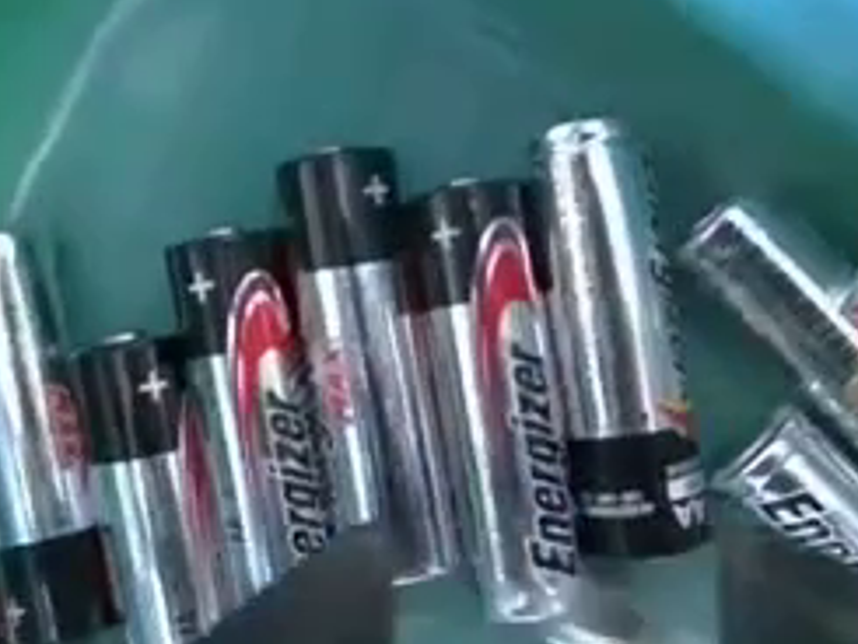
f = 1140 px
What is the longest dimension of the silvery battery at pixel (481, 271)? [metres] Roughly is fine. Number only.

0.05

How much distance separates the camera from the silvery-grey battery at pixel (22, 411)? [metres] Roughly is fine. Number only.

0.13

